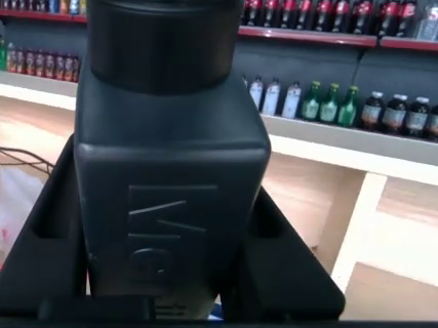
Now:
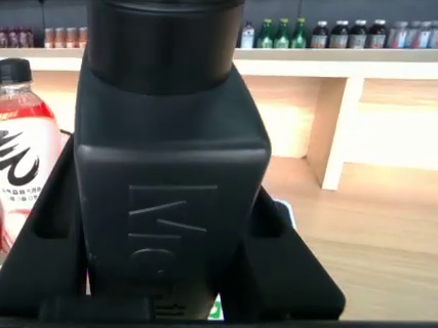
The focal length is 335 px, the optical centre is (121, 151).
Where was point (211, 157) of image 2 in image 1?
on the gripper
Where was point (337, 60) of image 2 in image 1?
[362, 151]
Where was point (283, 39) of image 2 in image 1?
[331, 104]
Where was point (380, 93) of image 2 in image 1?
[416, 193]
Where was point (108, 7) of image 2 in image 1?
on the gripper
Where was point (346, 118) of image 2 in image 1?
[363, 218]
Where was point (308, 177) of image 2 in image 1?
hidden
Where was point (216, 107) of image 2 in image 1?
on the gripper
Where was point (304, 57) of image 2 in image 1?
[322, 138]
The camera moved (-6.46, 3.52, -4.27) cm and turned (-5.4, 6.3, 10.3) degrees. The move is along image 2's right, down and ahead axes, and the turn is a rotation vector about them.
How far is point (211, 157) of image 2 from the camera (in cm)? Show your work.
Same point in image 1: it moves with the camera, so can't triangulate
Depth by eye: about 5.7 cm
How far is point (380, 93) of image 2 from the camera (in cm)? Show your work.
Same point in image 1: (416, 193)
Lens distortion: small
Without the rotation = (416, 193) rotated by (5.4, -6.3, -10.3) degrees = (356, 113)
Shift in x = 356 - 380 = -24 px
Pixels from centre = 356 - 121 = 235 px
Depth = (focal length * move right - pixels from centre * move ahead) / shift = (335 * (-6.46) - 235 * (-4.27)) / (-24) = (-2164.1 - (-1003.45)) / (-24) = -1160.65 / (-24) = 48.4 cm
